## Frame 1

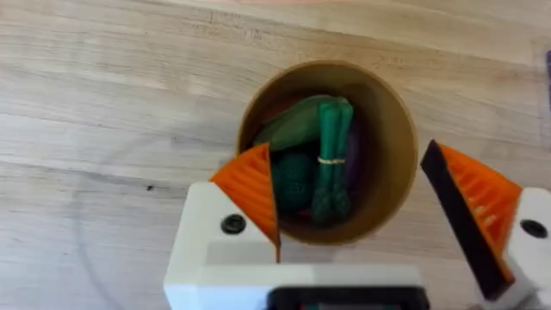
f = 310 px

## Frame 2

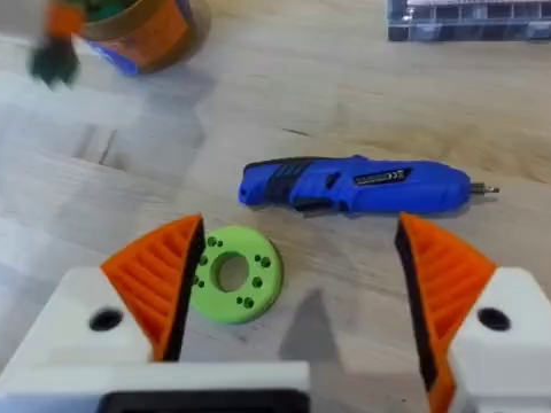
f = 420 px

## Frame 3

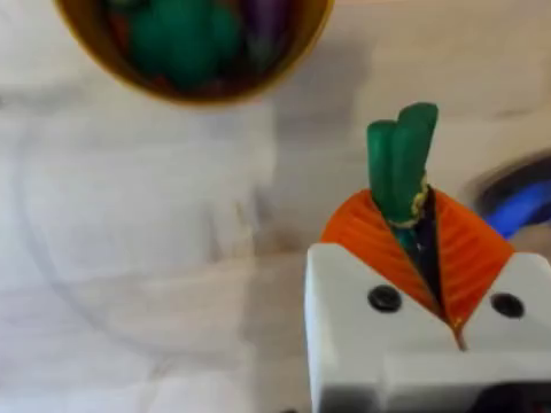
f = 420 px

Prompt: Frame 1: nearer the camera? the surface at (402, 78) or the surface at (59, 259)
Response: surface at (59, 259)

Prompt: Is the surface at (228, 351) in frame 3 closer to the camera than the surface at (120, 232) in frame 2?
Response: yes

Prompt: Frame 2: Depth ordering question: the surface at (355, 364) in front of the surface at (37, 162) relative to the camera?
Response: yes

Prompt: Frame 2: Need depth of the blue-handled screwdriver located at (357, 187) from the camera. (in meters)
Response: 0.362

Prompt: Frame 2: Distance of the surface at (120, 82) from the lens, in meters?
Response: 0.520

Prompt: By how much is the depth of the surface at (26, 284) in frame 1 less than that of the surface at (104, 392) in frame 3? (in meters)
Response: 0.062

